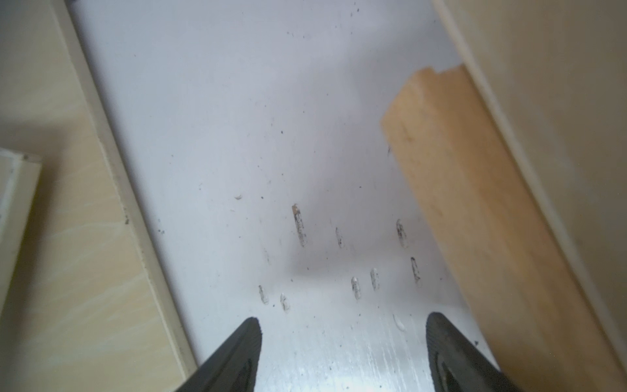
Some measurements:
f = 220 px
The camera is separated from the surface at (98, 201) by 5.3 in.
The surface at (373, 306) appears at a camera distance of 4.5 in.
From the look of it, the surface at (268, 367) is 4.9 in from the camera.
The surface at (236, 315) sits 5.1 in from the camera.
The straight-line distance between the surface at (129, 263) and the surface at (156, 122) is 3.2 in.
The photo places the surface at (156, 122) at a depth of 5.4 in.
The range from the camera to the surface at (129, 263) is 5.1 in.
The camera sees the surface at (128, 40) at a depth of 5.6 in.
